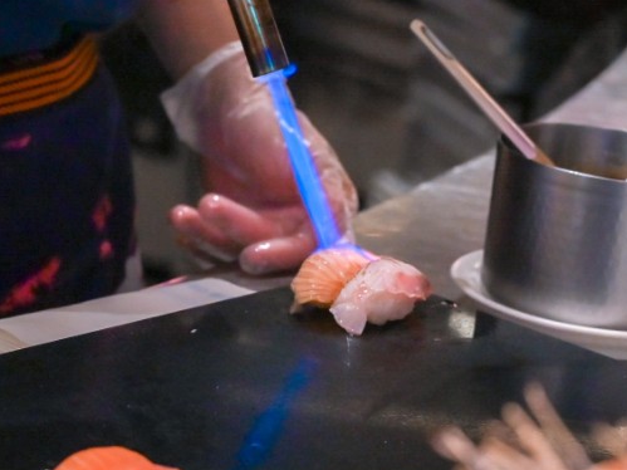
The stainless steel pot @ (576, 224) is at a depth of 110 cm.
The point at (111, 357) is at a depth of 102 cm.
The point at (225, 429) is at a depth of 97 cm.
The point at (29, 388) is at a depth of 99 cm.
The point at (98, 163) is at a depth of 139 cm.
